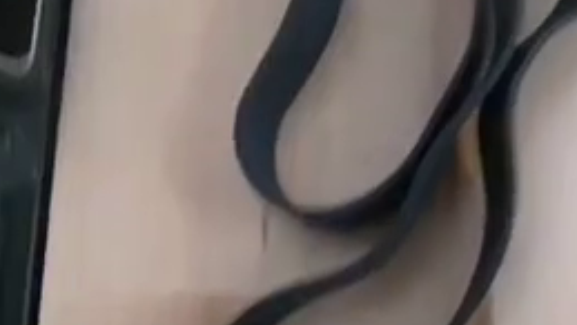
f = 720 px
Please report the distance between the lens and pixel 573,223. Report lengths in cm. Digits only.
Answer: 12.2
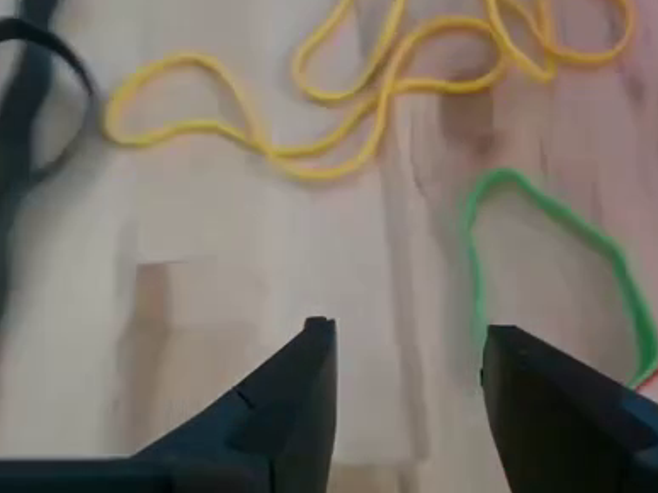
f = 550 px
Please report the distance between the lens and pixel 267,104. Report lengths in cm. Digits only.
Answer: 18.4
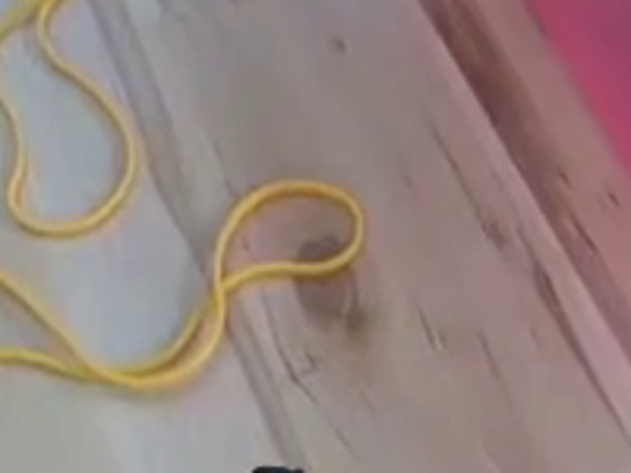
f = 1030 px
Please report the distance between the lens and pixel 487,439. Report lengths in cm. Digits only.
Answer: 24.7
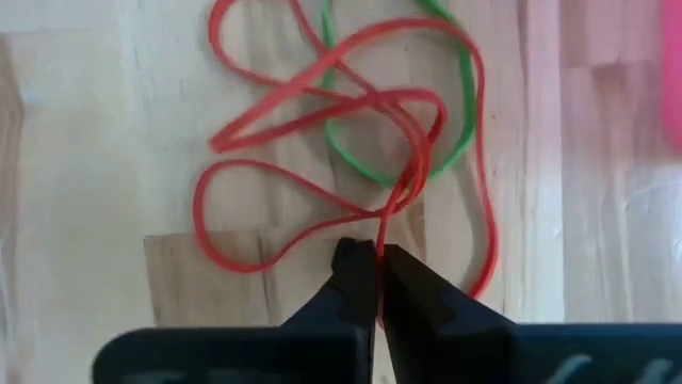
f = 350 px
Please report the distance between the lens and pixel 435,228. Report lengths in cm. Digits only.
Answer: 10.6
